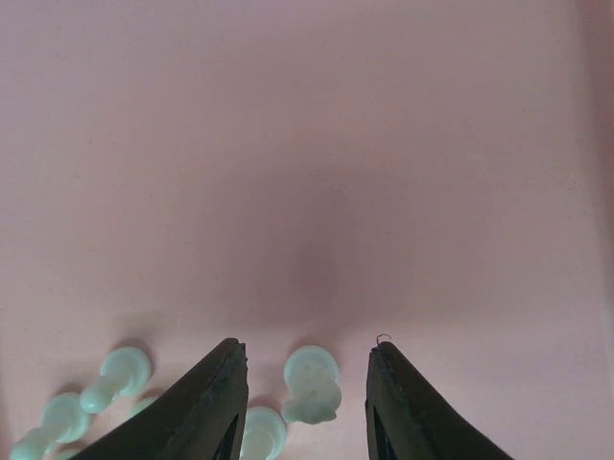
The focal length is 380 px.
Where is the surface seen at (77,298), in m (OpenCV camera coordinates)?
(-0.077, 0.023, 0.125)

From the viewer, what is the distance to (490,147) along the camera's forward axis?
0.12m

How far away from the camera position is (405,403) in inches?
2.43

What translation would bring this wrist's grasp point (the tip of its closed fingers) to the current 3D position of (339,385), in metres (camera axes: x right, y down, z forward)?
(0.010, 0.019, 0.030)

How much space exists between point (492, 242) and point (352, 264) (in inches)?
1.85

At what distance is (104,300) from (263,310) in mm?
53

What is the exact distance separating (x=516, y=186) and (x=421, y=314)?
0.173 feet

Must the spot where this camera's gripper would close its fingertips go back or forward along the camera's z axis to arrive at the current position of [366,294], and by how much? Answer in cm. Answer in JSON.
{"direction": "forward", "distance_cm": 2.9}

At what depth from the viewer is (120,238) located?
12.4cm

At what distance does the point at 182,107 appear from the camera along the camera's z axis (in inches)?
4.81

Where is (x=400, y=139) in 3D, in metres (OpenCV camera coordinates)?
(0.030, -0.029, 0.122)

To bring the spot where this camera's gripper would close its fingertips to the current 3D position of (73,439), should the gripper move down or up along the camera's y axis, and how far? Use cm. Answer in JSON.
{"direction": "down", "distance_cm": 3.5}

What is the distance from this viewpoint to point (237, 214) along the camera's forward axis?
12.3 centimetres

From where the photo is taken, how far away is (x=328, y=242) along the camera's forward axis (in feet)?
0.41

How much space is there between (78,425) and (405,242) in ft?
0.40

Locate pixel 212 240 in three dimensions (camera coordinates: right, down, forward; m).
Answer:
(-0.031, 0.004, 0.124)

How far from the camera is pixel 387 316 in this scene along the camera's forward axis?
12.5cm

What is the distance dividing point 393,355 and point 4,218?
0.428 feet

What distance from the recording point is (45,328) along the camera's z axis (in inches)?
4.92

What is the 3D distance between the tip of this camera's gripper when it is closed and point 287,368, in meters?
0.03

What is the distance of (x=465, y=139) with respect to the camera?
12.2cm

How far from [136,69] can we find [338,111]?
2.65 inches
